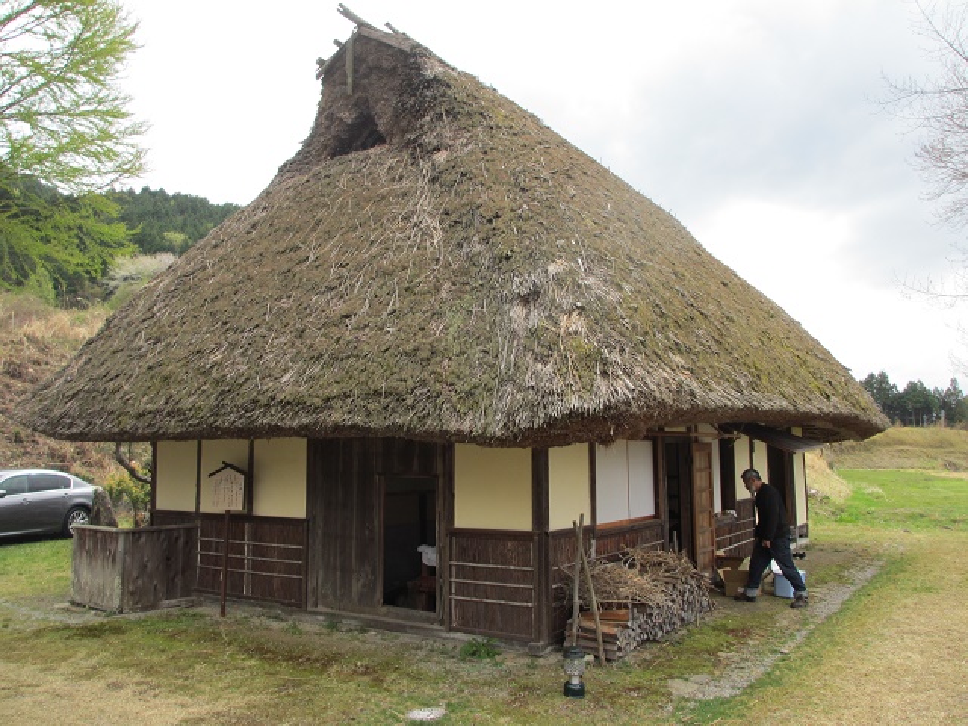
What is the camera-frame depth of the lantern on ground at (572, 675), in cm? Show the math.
Edges: (574, 646), (574, 698)
Actual size parallel to the image plane ≈ 36.1 cm
Size in the image = 698 − 646 = 52 px
Focal length ≈ 710 px
Depth = focal length × actual size / size in the image = 710 × 36.1 / 52 = 492.9 cm
